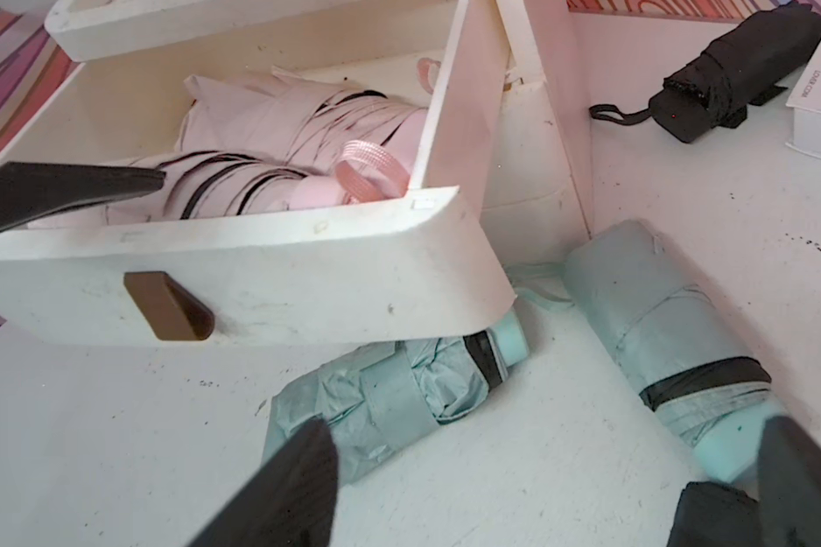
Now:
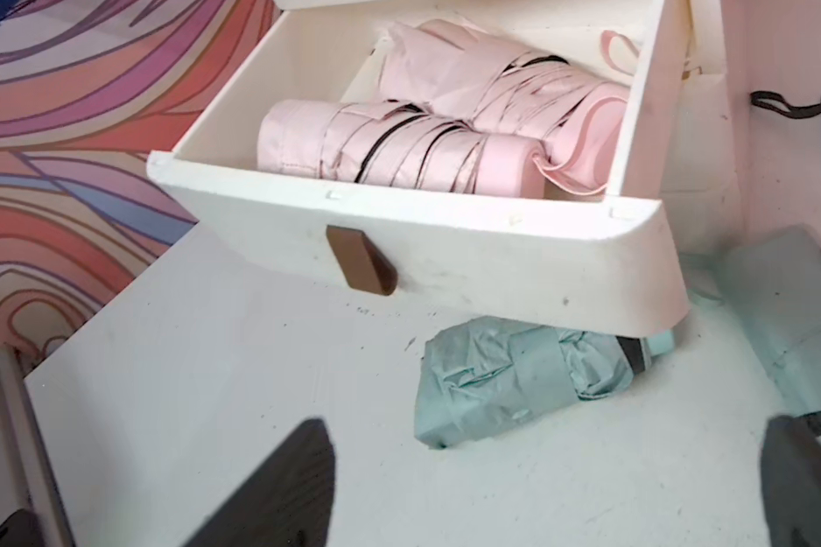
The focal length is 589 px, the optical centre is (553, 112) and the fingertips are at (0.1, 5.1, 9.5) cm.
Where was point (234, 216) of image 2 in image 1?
[22, 286]
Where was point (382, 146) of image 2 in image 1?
[198, 202]
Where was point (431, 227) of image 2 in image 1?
[235, 252]
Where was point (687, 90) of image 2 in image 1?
[509, 101]
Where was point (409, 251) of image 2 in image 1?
[220, 287]
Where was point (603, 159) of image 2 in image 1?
[421, 171]
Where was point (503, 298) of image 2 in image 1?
[328, 320]
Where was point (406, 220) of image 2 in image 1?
[208, 249]
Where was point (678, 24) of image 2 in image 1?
[491, 37]
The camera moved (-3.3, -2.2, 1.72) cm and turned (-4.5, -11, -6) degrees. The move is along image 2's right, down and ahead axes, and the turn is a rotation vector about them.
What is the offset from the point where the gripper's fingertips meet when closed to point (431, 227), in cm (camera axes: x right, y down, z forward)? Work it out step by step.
Same point in image 1: (235, 252)
Lens distortion: small
Corrected for the turn = (235, 252) rotated by (4.5, 11, 6) degrees = (363, 170)
Parallax in x = 363 - 431 = -68 px
Pixels from centre = 363 - 553 = -190 px
Depth = (focal length * move right - pixels from centre * move ahead) / parallax = (589 * (-3.3) - (-190) * 1.72) / (-68) = (-1943.7 - (-326.8)) / (-68) = -1616.9 / (-68) = 23.8 cm
Right of the camera: about -4.9 cm
Down from the camera: about 4.3 cm
Offset = (right, down, depth) - fingertips = (-4.9, 4.3, 23.8) - (0.1, 5.1, 9.5) = (-5.0, -0.8, 14.3) cm
Between the fingers? no
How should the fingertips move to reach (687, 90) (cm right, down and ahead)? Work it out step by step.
Same point in image 1: (509, 101)
Lens distortion: small
Corrected for the turn = (509, 101) rotated by (4.5, 11, 6) degrees = (626, 56)
Parallax in x = 626 - 687 = -61 px
Pixels from centre = 626 - 553 = 73 px
Depth = (focal length * move right - pixels from centre * move ahead) / parallax = (589 * (-3.3) - 73 * 1.72) / (-61) = (-1943.7 - 125.56) / (-61) = -2069.26 / (-61) = 33.9 cm
Right of the camera = (x - centre x) * depth / focal length = (687 - 553) * 33.9 / 589 = 7.7 cm
Down from the camera = (y - centre y) * depth / focal length = (90 - 112) * 33.9 / 589 = -1.3 cm
Offset = (right, down, depth) - fingertips = (7.7, -1.3, 33.9) - (0.1, 5.1, 9.5) = (7.6, -6.4, 24.4) cm
Between the fingers? no
